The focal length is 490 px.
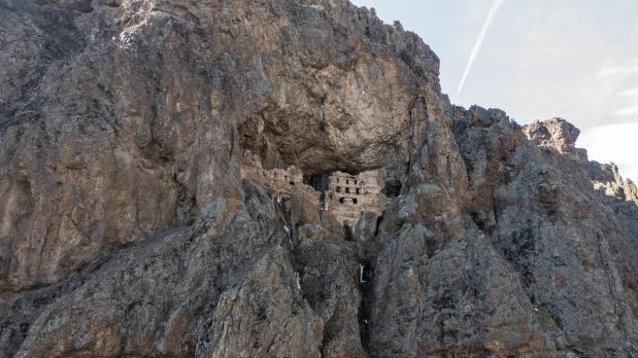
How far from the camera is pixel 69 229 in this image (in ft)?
105

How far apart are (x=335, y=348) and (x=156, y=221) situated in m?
15.3

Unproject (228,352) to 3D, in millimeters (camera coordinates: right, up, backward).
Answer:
(-5175, -9910, -27740)

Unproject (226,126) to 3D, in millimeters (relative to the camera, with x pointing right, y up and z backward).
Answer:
(-7470, 4274, -39230)

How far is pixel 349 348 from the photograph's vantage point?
109 ft

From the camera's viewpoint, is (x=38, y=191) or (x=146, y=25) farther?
(x=146, y=25)

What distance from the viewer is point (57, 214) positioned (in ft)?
105

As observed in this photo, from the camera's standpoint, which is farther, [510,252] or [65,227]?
[510,252]

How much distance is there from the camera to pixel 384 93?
4949cm

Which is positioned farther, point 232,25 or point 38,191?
point 232,25

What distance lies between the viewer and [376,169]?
51.1 m

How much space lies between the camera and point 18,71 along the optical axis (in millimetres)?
40650

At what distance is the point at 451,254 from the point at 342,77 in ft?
66.1

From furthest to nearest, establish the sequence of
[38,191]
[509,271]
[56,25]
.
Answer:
[56,25] → [509,271] → [38,191]

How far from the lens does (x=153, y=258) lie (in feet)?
102

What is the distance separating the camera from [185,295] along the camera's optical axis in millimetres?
30387

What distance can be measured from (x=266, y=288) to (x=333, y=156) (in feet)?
73.0

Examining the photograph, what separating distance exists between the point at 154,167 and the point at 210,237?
7574 millimetres

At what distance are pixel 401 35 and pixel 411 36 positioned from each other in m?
4.18

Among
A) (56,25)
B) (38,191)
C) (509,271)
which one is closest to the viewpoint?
(38,191)

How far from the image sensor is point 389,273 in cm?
3933

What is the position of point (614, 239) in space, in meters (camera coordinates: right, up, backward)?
(29.67, -6.05, -48.69)

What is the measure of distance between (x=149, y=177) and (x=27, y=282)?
10205 mm
